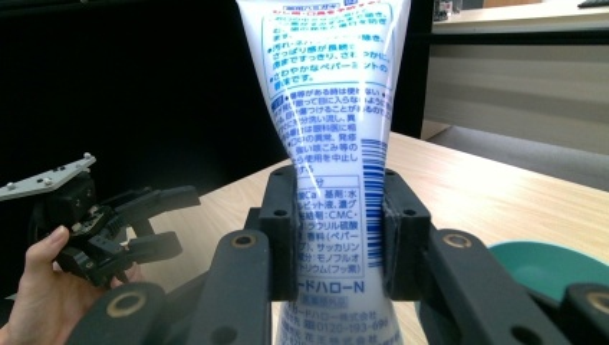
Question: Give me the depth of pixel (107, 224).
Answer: That's 311 mm.

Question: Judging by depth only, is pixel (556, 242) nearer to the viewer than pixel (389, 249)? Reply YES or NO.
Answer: NO

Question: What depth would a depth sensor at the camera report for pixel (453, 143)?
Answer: Around 1658 mm.

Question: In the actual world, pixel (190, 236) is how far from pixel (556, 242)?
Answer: About 442 mm, straight-line.

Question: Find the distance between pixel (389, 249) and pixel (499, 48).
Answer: I get 1465 mm.

